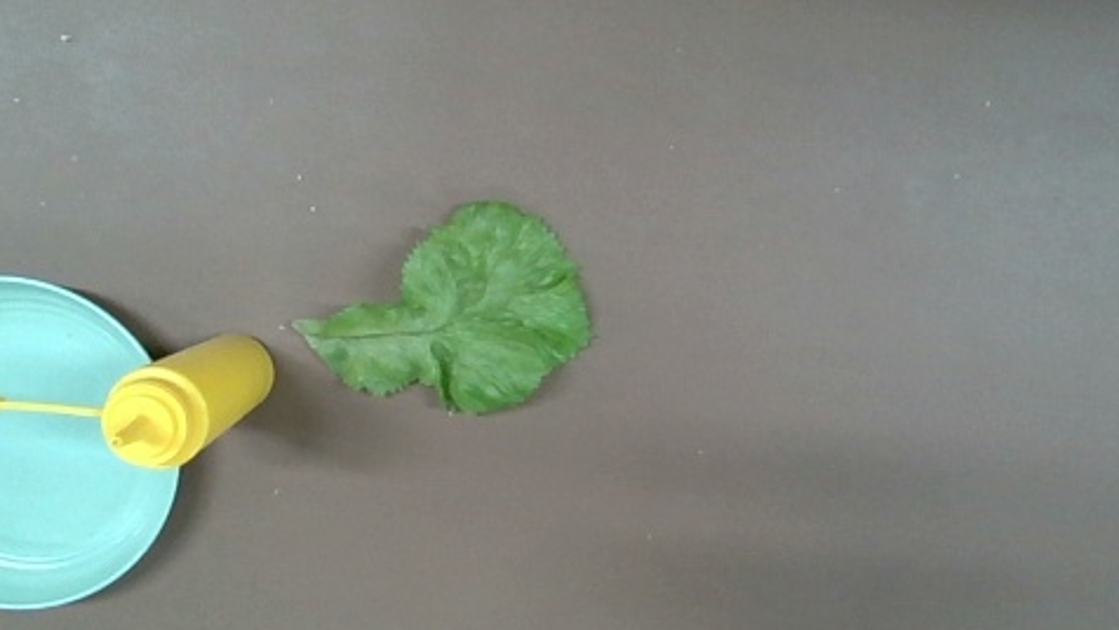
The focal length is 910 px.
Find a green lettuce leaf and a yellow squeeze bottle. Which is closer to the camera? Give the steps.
Green lettuce leaf: pixel (485, 318), depth ≈ 54.1 cm
Yellow squeeze bottle: pixel (168, 407), depth ≈ 41.7 cm
Compare the depths: 41.7 < 54.1
Closer to the camera: yellow squeeze bottle
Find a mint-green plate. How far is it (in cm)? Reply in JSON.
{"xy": [10, 511], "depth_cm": 55.3}
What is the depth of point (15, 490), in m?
0.55
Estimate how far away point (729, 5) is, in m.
0.54
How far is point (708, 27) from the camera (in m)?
0.54
